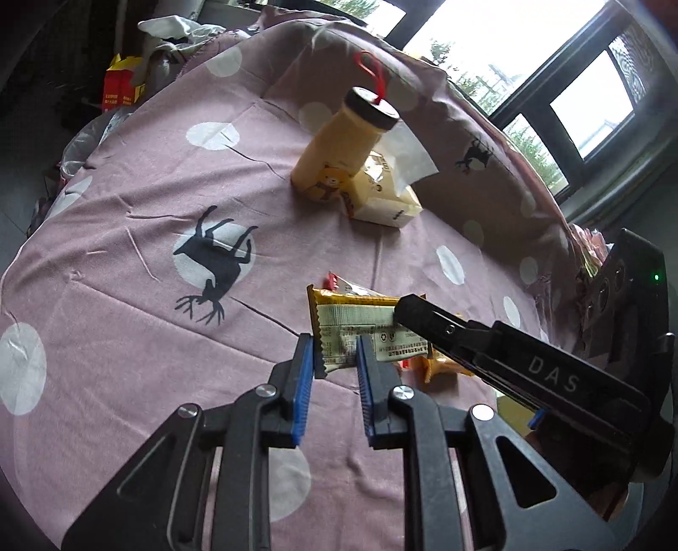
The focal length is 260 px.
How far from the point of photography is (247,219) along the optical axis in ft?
0.75

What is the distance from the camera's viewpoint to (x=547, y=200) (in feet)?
1.68

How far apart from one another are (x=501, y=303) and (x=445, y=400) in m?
0.28

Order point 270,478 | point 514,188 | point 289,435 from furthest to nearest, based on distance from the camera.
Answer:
point 514,188 > point 270,478 > point 289,435

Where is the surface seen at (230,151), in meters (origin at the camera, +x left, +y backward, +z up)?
(0.128, -0.258, 0.147)

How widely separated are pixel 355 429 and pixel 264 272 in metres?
0.15

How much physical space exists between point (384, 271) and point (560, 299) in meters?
0.69

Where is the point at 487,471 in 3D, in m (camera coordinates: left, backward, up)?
(-0.034, -0.040, -0.045)

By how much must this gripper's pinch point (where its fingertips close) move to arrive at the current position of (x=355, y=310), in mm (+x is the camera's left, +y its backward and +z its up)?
(-8, -1, 18)

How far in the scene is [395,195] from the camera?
11.89 inches

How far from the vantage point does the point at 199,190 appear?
0.690 ft

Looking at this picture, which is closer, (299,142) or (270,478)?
(270,478)

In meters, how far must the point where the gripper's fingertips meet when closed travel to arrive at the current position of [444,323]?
0.05

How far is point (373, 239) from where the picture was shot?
0.32m

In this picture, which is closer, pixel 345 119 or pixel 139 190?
pixel 139 190

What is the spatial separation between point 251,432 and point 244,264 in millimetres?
170

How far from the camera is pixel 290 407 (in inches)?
2.64

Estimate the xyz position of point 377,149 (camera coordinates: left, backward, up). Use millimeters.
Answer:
(-52, -324, 174)

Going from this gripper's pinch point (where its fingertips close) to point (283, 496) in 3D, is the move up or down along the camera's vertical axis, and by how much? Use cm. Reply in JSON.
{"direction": "down", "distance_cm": 11.5}

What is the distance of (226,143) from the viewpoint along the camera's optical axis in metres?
0.26

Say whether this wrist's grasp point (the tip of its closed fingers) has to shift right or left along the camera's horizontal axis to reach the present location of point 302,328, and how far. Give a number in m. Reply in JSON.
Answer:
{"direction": "left", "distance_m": 0.031}

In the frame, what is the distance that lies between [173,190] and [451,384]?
35.4cm

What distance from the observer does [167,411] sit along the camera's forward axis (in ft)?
0.40

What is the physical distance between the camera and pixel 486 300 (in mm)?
402

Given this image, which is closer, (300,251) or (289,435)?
(289,435)

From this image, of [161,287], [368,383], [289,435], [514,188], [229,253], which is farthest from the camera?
[514,188]

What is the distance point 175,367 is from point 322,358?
0.343 feet
